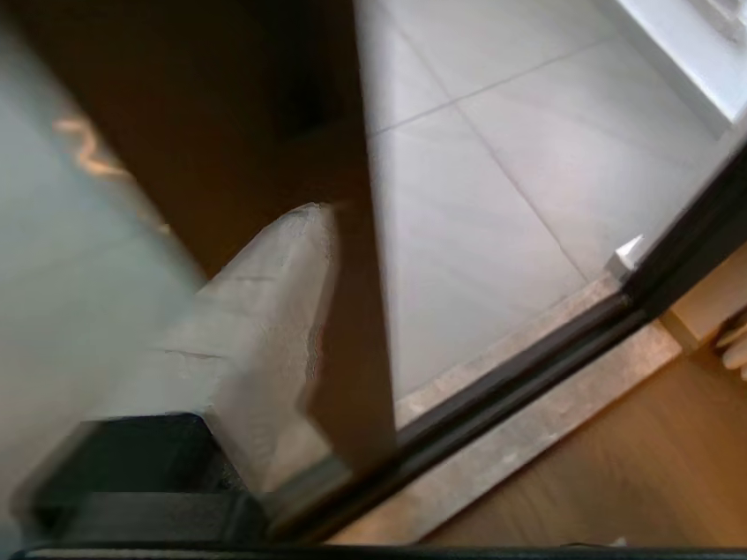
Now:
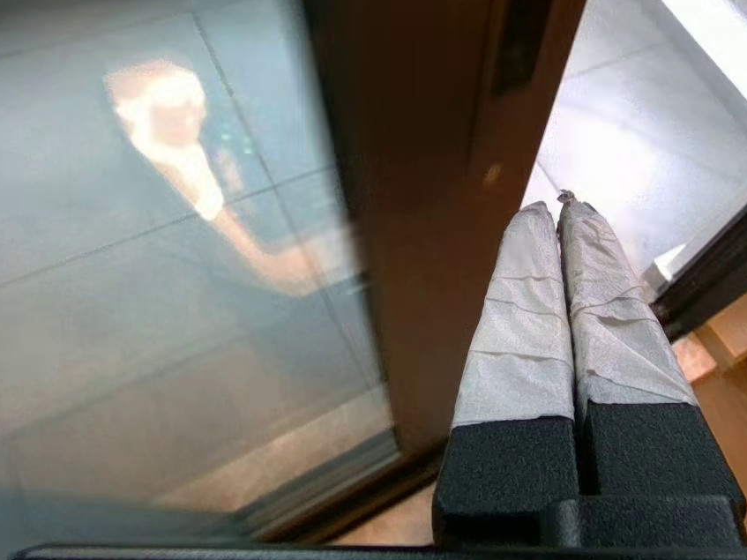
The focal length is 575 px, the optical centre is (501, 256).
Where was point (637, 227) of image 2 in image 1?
[596, 219]
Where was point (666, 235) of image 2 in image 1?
[625, 225]
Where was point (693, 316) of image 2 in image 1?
[655, 303]
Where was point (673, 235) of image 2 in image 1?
[632, 225]
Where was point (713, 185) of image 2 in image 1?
[668, 172]
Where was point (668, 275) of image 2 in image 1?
[629, 264]
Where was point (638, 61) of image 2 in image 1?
[590, 54]
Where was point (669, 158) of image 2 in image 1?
[626, 148]
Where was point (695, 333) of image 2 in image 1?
[659, 320]
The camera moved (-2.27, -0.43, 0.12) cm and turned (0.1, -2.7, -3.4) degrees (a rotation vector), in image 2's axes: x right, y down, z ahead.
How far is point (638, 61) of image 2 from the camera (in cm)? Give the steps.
Same point in image 1: (590, 54)
Lens distortion: small
With the camera's turn undone = (590, 54) rotated by (-0.1, 2.7, 3.4) degrees = (630, 60)
Parallax in x = 630 - 638 = -8 px, too small to triangulate
Depth ≈ 166.0 cm
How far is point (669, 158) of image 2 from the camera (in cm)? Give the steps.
Same point in image 1: (626, 148)
Lens distortion: small
With the camera's turn undone = (626, 148) rotated by (-0.1, 2.7, 3.4) degrees = (661, 156)
Parallax in x = 661 - 669 = -8 px, too small to triangulate
Depth ≈ 152.5 cm
